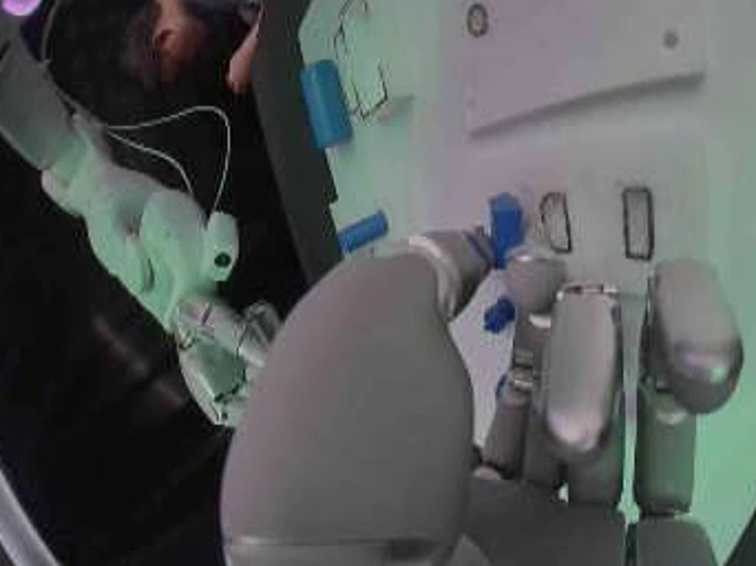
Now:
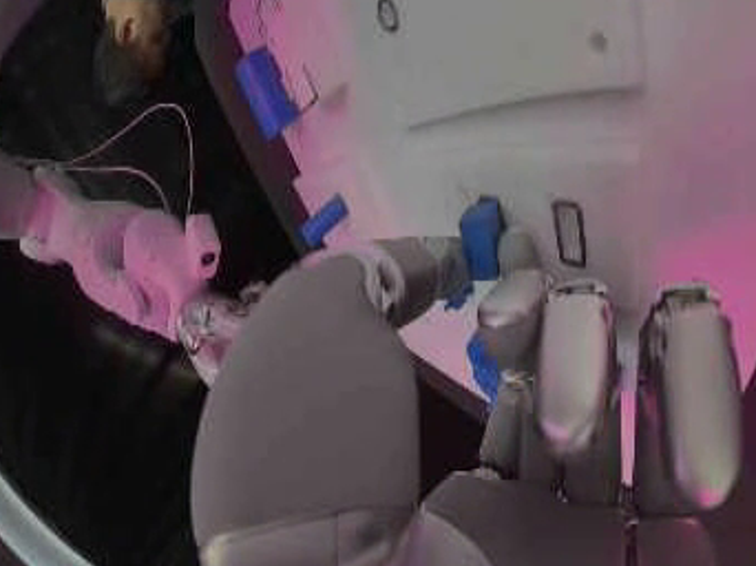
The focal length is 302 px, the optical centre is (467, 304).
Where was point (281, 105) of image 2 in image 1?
[338, 114]
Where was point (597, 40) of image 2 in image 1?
[669, 38]
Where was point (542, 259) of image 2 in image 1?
[604, 258]
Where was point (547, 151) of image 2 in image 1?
[619, 141]
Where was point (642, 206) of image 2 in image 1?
[705, 191]
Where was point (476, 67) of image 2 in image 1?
[560, 62]
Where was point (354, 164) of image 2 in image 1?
[405, 176]
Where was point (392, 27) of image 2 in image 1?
[480, 31]
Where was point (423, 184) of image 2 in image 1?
[480, 191]
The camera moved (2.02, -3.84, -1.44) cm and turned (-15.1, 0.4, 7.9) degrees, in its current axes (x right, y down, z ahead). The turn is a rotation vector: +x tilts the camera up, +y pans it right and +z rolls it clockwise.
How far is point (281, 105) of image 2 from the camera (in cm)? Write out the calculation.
Match in image 1: (338, 114)
Lens distortion: too large to triangulate
Depth ≈ 19.1 cm
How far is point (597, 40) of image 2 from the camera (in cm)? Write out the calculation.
Match in image 1: (669, 38)
Lens distortion: too large to triangulate
Depth ≈ 6.3 cm
